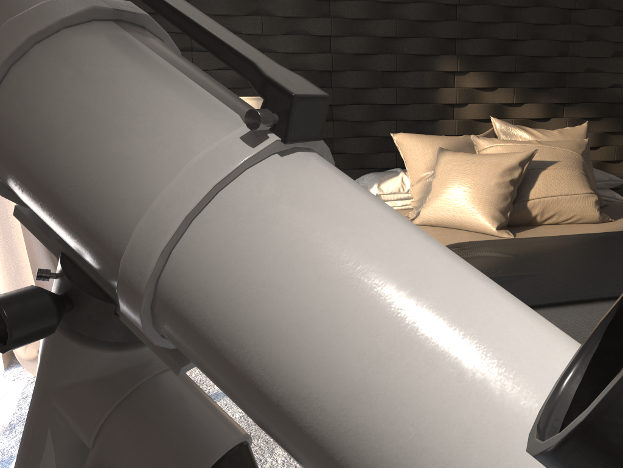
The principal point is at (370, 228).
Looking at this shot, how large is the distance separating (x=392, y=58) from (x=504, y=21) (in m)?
0.78

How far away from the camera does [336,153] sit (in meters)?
3.35

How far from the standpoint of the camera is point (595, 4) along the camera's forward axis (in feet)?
11.6

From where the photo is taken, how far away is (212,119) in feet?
0.66

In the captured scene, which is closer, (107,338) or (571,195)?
(107,338)

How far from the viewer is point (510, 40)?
345 centimetres

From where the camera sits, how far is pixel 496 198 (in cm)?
242

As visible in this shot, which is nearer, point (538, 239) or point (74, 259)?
point (74, 259)

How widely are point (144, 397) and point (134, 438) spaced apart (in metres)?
0.02

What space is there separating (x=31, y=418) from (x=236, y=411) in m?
2.01

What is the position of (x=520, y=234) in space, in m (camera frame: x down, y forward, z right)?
(0.03, 2.45, 0.69)

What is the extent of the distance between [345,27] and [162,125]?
126 inches

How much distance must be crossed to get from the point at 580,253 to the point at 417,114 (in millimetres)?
1633

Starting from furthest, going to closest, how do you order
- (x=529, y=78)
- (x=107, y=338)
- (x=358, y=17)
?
(x=529, y=78), (x=358, y=17), (x=107, y=338)

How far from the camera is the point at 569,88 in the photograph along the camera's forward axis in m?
3.58

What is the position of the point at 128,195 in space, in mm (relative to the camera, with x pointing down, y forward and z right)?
(-12, 188, -85)

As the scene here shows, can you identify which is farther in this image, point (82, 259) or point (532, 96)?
point (532, 96)

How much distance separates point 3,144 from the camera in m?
0.21

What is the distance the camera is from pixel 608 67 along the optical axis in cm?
363

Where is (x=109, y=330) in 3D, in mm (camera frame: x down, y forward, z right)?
(48, 252, -123)

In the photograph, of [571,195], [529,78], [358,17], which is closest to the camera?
[571,195]

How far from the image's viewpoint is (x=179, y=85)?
0.21 meters

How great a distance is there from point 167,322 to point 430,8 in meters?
3.38
